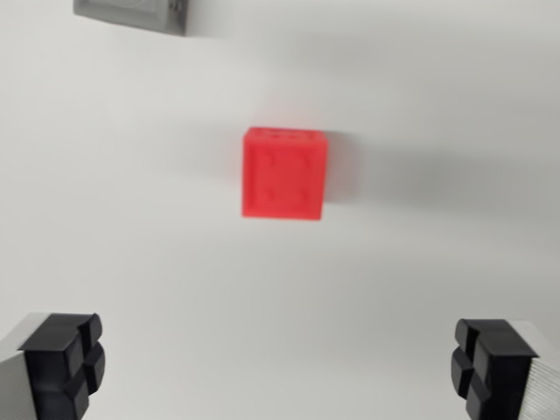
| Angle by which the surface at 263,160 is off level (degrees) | 1 degree |
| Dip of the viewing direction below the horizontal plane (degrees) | 73 degrees |
